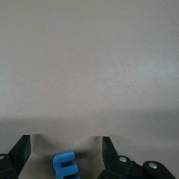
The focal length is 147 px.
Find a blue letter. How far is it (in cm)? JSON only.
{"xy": [65, 165], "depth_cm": 14.5}
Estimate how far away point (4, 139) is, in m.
0.154
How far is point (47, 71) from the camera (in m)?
0.161
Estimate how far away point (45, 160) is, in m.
0.152
